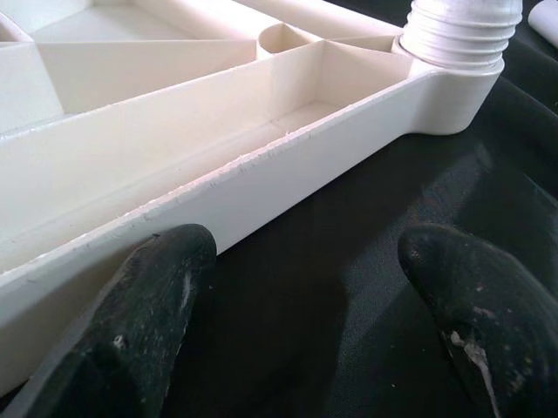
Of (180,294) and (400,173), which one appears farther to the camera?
(400,173)

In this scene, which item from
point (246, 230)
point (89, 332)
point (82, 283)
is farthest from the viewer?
point (246, 230)

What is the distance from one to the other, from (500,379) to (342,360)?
0.146 ft

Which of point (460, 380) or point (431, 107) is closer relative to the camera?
point (460, 380)

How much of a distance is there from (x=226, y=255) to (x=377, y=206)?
0.220 feet

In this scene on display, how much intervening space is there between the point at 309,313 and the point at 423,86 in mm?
120

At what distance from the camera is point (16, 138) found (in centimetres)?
10.1

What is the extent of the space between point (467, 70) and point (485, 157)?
0.046 meters

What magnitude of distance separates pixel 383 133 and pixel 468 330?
0.354ft

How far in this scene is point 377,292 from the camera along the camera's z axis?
0.115 metres

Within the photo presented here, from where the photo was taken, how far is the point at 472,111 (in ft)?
0.597

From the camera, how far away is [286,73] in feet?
0.570

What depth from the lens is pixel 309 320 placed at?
10.6 centimetres

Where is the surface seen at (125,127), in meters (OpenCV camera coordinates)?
(-0.055, -0.027, 0.124)

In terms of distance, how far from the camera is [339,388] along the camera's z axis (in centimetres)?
9.2

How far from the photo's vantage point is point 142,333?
61mm

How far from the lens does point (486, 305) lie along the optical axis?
6.3cm

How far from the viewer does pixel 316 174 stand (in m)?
0.128

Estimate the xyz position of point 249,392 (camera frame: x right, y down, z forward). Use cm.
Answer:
(-0.8, 4.7, 8.9)

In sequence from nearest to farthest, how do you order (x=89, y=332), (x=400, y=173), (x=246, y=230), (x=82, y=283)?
(x=89, y=332) < (x=82, y=283) < (x=246, y=230) < (x=400, y=173)

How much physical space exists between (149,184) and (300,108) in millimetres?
90

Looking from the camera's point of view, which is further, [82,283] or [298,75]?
[298,75]

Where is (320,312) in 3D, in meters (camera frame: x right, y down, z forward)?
(0.012, 0.033, 0.108)
